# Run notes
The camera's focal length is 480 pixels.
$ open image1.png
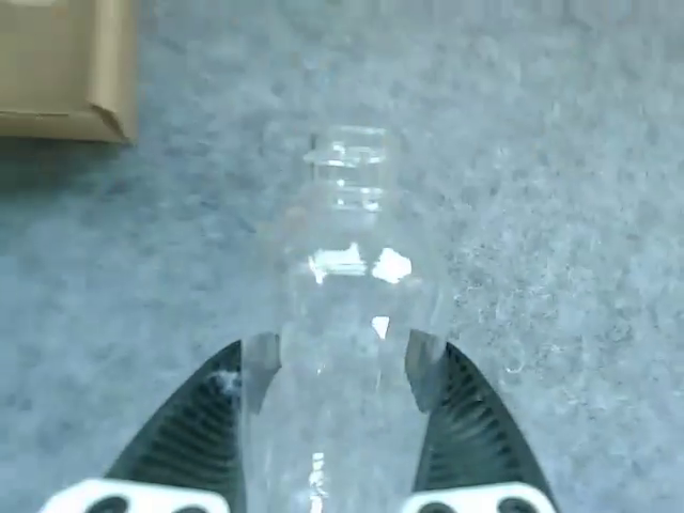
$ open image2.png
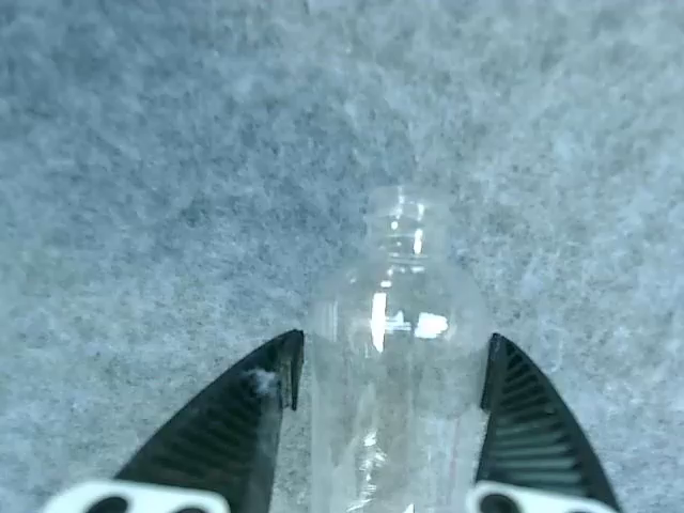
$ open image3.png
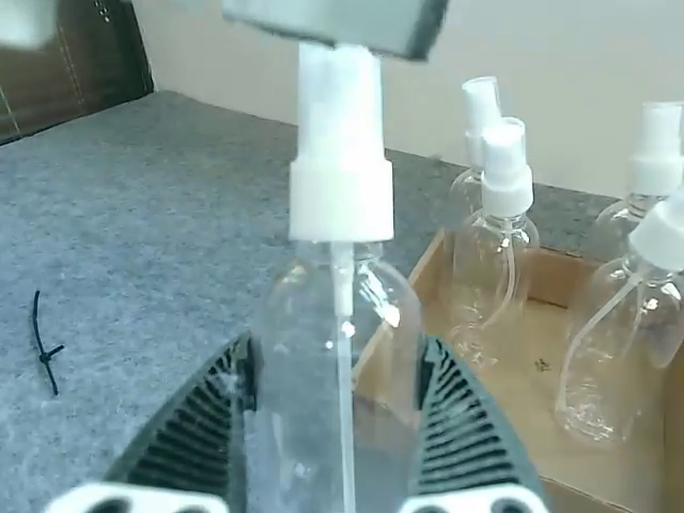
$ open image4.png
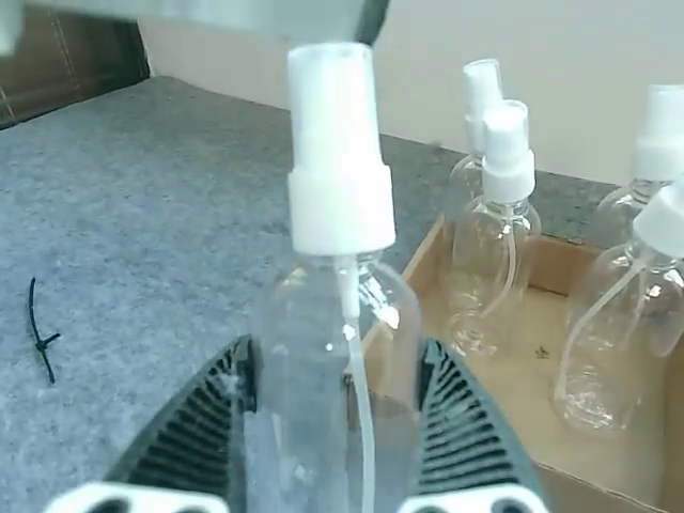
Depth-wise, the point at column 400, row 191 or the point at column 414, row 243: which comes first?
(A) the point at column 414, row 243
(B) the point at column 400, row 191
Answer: (A)
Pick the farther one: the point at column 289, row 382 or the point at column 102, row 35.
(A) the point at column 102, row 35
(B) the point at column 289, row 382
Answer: (A)
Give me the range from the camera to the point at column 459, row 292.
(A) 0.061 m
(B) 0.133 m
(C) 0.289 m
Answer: (C)
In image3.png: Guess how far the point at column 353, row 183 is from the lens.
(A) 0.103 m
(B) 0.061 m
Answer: (A)
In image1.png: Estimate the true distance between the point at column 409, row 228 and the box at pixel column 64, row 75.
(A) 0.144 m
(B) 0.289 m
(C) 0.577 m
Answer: (A)
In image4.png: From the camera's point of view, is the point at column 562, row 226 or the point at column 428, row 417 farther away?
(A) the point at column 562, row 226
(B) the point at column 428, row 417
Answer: (A)
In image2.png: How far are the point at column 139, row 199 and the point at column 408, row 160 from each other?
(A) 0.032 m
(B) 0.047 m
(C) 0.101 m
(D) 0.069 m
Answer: (D)
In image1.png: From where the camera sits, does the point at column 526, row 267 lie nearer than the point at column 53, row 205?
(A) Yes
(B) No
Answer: (B)
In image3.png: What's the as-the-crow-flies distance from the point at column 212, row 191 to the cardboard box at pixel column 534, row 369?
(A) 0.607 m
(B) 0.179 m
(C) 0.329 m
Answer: (C)
